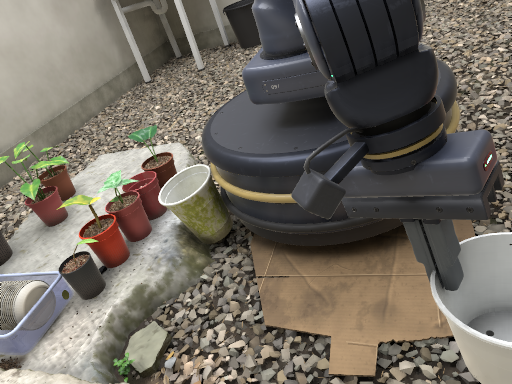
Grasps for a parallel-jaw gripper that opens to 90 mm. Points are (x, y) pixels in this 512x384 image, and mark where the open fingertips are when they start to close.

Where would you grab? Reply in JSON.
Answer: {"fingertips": [[62, 285], [100, 260]]}

